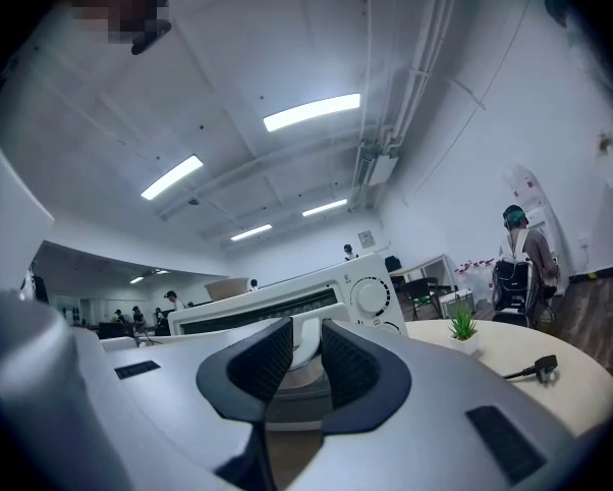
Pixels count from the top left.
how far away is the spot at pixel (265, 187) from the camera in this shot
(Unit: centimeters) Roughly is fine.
335 centimeters
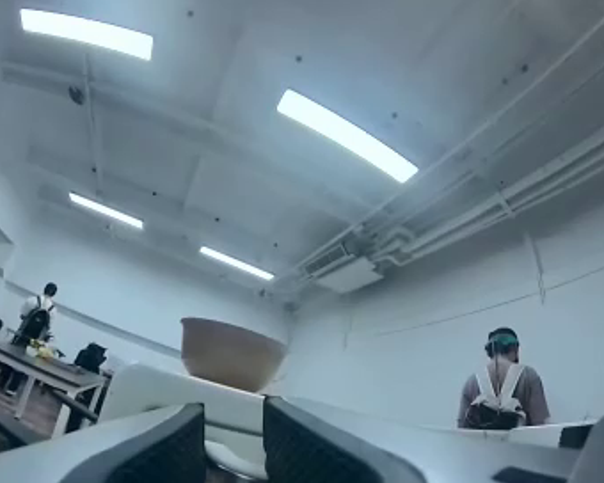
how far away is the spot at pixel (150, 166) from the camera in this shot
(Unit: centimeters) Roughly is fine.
310 centimeters
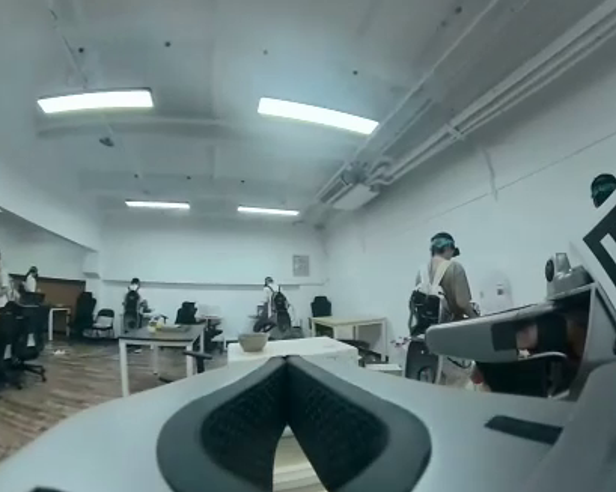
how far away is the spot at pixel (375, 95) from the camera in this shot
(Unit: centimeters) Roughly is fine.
254 centimeters
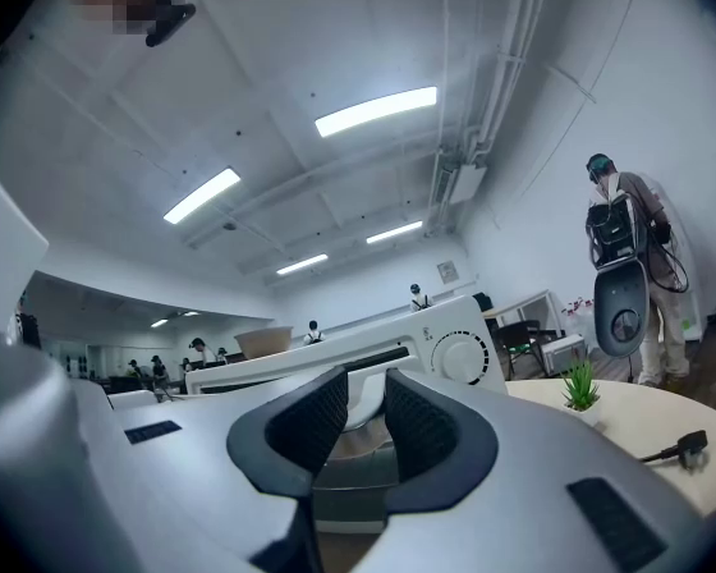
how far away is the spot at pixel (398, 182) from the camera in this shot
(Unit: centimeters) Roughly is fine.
312 centimeters
